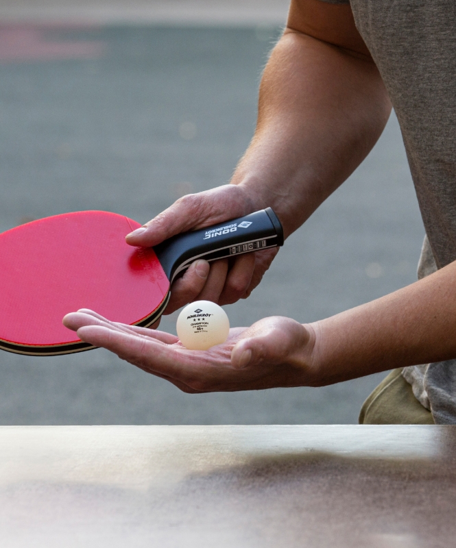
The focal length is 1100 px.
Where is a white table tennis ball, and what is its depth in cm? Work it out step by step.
Pixel: (202, 325)
Endpoints: (177, 331), (228, 319)
Span in the image = √((228 - 177)² + (331 - 319)²) = 52 px
Real span ≈ 4.0 cm
Distance from the camera = focal length · real span / span in the image = 1100 · 4.0 / 52 = 84.6 cm
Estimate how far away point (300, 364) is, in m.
0.76
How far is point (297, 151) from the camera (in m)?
0.96
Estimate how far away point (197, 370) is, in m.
0.75
